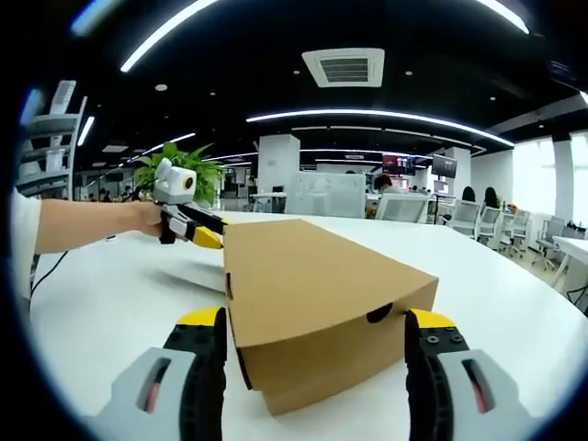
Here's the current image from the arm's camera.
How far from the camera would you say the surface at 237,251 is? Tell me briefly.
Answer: 0.19 m or so.
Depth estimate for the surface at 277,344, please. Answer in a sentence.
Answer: That's 0.08 m.
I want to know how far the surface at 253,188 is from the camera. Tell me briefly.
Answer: About 4.88 m from the camera.
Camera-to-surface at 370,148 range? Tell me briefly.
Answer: Approximately 5.23 m.
